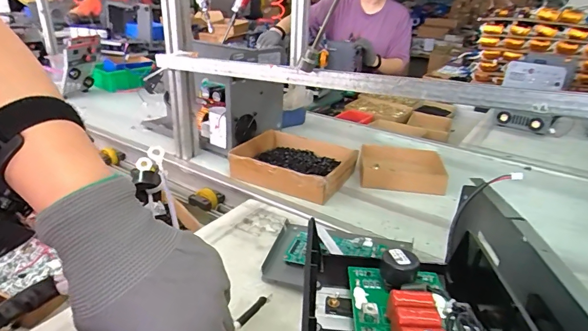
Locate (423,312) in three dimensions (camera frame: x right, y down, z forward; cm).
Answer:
(8.3, 9.4, 25.0)

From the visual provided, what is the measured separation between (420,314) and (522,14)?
5.676ft

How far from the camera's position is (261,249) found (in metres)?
0.63

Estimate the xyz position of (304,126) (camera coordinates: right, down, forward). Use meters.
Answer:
(0.032, -0.118, 1.178)

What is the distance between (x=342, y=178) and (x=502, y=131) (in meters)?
0.69

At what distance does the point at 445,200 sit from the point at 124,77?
48.00 inches

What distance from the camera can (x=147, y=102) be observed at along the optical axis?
1322 mm

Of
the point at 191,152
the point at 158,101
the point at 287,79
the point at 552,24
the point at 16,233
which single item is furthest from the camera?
the point at 552,24

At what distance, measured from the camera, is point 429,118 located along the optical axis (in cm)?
144.7

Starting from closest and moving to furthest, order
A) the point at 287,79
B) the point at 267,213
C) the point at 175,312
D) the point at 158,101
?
the point at 175,312, the point at 287,79, the point at 267,213, the point at 158,101

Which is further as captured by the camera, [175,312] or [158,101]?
[158,101]

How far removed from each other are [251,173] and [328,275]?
1.602 ft

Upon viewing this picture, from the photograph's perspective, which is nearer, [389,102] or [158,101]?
[158,101]

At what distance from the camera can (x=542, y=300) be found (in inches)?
12.14

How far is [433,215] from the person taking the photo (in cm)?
72.7

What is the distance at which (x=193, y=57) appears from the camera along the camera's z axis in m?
0.76

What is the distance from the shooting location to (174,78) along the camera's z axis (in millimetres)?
827

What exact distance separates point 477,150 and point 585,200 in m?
0.27

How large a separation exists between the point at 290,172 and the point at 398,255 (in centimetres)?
45.6

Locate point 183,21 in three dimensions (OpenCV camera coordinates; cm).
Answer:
(-22.5, -29.3, 79.7)

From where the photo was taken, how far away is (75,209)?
0.22 meters

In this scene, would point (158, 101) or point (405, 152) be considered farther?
point (158, 101)

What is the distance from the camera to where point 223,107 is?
3.001 feet
